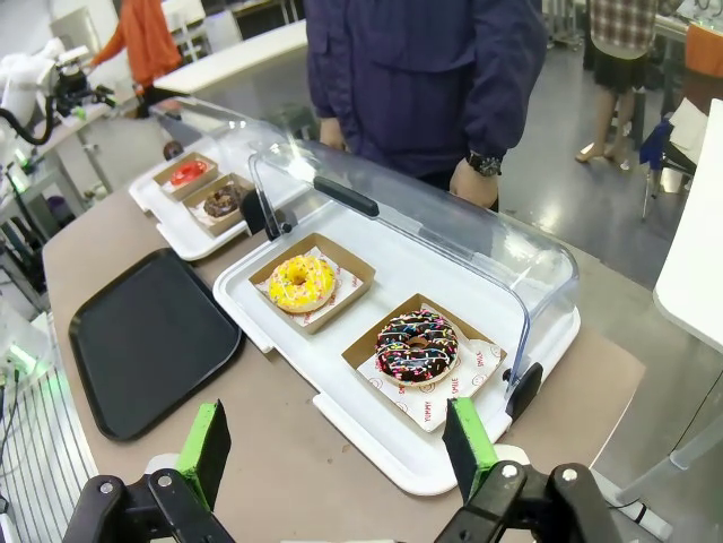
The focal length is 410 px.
The yellow donut at 302,283 — how wide is it in reality?
(A) 1.9 in
(B) 3.6 in
(B)
The chocolate donut at 418,345 — how wide is it in reality?
(A) 7.0 in
(B) 3.6 in
(C) 1.8 in
(B)
Which one is closer up, the chocolate donut at 418,345 or the yellow donut at 302,283?
(A) the chocolate donut
(B) the yellow donut
(A)
What's the depth to the black tray?
(A) 22.8 in
(B) 47.3 in
(A)
